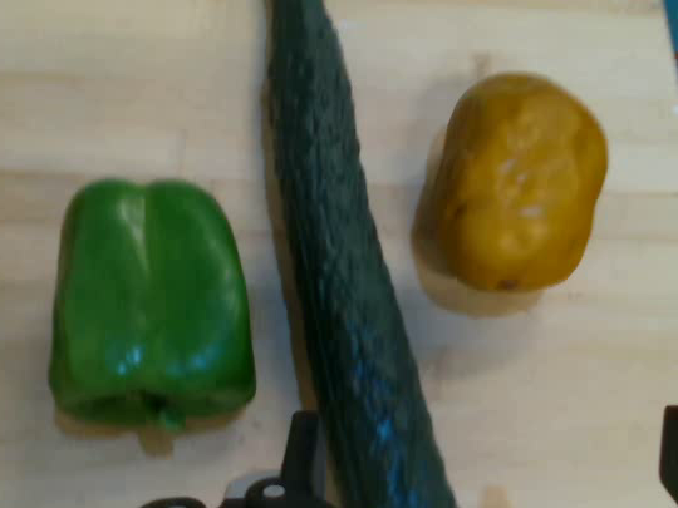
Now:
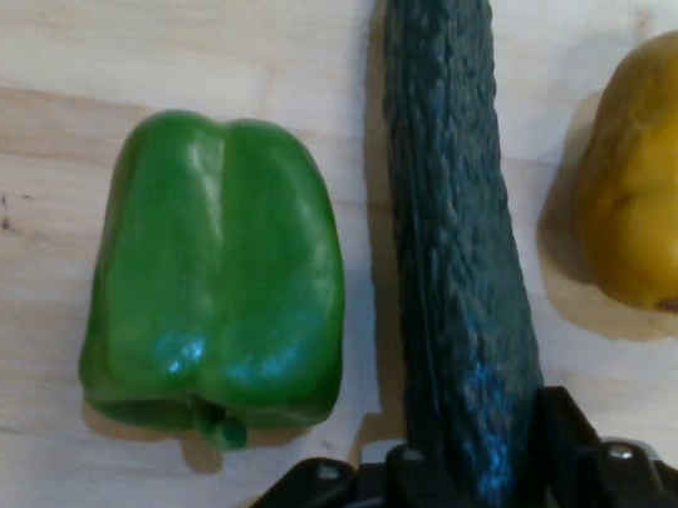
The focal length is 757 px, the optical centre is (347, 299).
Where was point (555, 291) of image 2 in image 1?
[428, 285]
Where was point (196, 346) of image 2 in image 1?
[136, 353]
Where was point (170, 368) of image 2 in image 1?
[117, 370]
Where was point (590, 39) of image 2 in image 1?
[440, 83]
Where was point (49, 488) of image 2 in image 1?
[34, 484]
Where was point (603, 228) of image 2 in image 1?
[449, 233]
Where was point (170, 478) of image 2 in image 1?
[131, 466]
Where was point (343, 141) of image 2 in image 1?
[248, 183]
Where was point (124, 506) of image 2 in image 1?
[97, 492]
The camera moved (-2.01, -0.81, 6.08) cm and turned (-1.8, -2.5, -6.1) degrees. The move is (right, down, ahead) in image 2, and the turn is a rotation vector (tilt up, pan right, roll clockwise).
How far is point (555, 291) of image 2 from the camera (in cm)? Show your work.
In image 1: (428, 285)
Lens distortion: small
Without the rotation = (428, 285) rotated by (1.8, 2.5, 6.1) degrees = (464, 272)
Parallax in x = 464 − 555 = -91 px
Pixels from centre = 464 − 347 = 117 px
Depth = (focal length × move right − pixels from centre × move ahead) ÷ parallax = (757 × (-2.01) − 117 × 6.08) ÷ (-91) = (-1521.57 − 711.36) ÷ (-91) = -2232.93 ÷ (-91) = 24.5 cm
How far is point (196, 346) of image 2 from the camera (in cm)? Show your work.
In image 1: (136, 353)
Lens distortion: small
Without the rotation = (136, 353) rotated by (1.8, 2.5, 6.1) degrees = (168, 308)
Parallax in y = 308 − 346 = -38 px
Pixels from centre = 308 − 299 = 9 px
Depth = (focal length × move down − pixels from centre × move ahead) ÷ parallax = (757 × (-0.81) − 9 × 6.08) ÷ (-38) = (-613.17 − 54.72) ÷ (-38) = -667.89 ÷ (-38) = 17.6 cm
